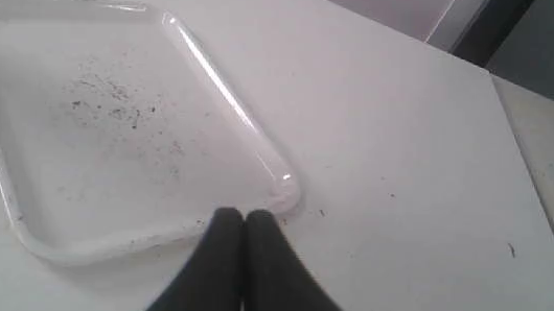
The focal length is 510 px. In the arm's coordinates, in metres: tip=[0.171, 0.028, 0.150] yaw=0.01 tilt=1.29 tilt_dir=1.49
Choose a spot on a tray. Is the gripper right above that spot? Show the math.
Tray: pixel (6, 177)
Going straight down, the gripper lands: below the image
Offset right in the image ≈ -0.096 m
Offset up in the image ≈ 0.141 m
Image right, in the arm's axes = (cos(yaw), sin(yaw)) = (cos(0.01), sin(0.01)) = (1.000, 0.010)
Image up, in the arm's axes = (-sin(yaw), cos(yaw)) = (-0.010, 1.000)
Move = offset right × image right + offset up × image up = -0.096 × (1.000, 0.010) + 0.141 × (-0.010, 1.000) = (-0.097, 0.140) m
Target = tip + move = (0.171, 0.028) + (-0.097, 0.140) = (0.074, 0.168) m
Distance to move = √((-0.097)² + 0.140²) = 0.170 m
Lined up (within 0.02 m)? 0.170 ≥ 0.02, so no
